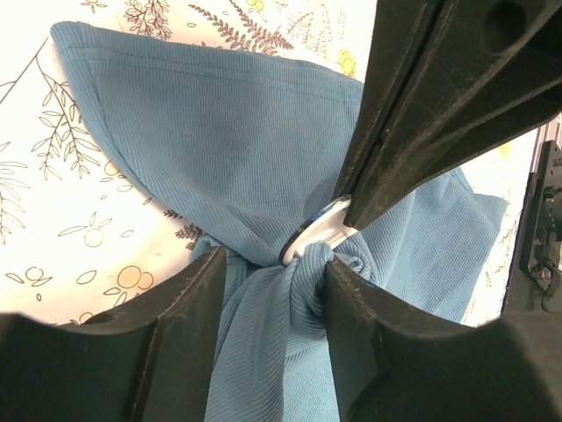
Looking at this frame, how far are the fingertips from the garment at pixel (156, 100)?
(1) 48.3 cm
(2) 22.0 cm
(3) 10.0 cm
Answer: (3) 10.0 cm
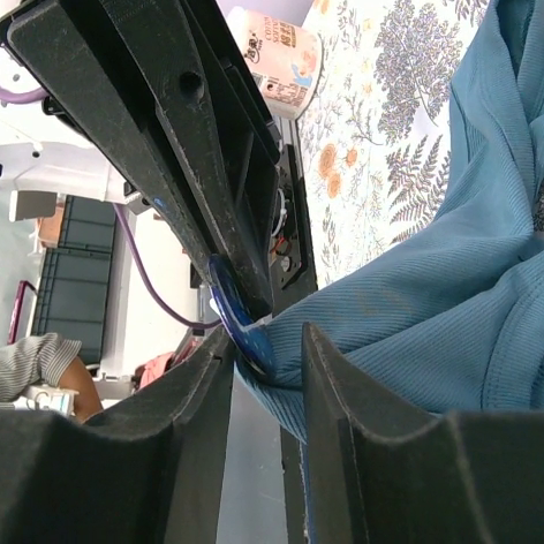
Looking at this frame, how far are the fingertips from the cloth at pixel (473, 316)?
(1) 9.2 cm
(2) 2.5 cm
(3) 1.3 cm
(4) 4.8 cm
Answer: (1) 9.2 cm
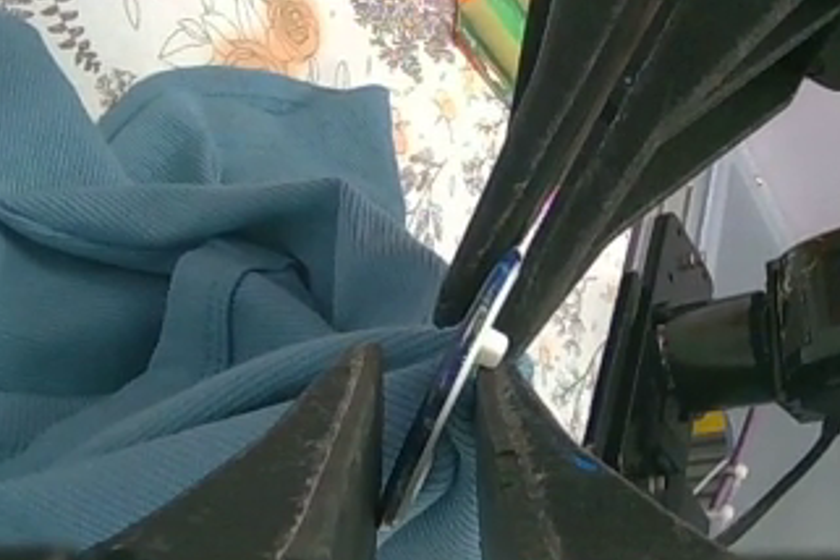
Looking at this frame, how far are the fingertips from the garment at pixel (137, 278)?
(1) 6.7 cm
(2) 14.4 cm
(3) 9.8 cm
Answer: (2) 14.4 cm
